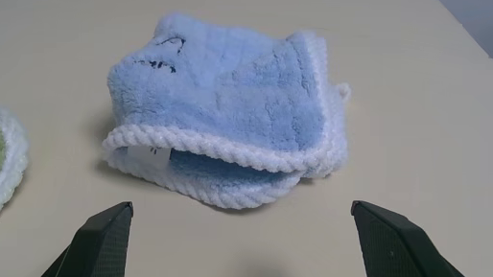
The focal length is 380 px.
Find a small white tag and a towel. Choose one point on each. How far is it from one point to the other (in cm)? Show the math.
Small white tag: pixel (152, 156), depth ≈ 18.2 cm
Towel: pixel (230, 113), depth ≈ 17.2 cm
Gap across the image ≈ 4.2 cm
Depth gap = 18.2 − 17.2 = 1.0 cm
Distance = √(gap across the image² + depth gap²) = √(4.2² + 1.0²) = 4.3 cm
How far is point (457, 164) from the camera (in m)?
0.23
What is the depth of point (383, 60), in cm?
32.0
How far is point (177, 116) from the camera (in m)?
0.17
